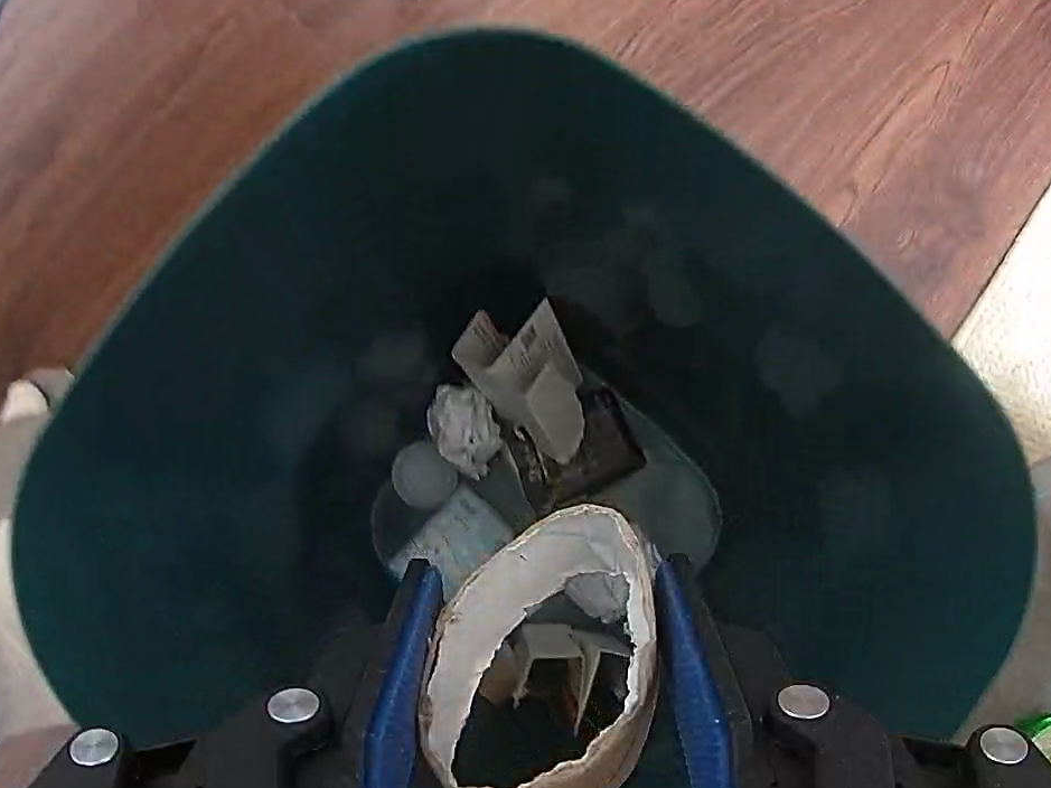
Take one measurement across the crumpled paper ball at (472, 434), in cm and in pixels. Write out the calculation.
Real span ≈ 4.8 cm
Edges: (434, 400), (497, 456)
Apparent span = √((497 − 434)² + (456 − 400)²) = 84 px
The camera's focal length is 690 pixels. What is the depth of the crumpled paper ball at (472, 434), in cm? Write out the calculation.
Depth = focal length × real span ÷ apparent span = 690 × 4.8 ÷ 84 = 39.4 cm
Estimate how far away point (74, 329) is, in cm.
46.0
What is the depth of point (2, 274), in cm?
47.5
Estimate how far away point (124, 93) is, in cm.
49.4
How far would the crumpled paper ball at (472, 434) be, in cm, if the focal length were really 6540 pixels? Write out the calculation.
Depth = focal length × real span ÷ apparent span = 6540 × 4.8 ÷ 84 = 373.7 cm
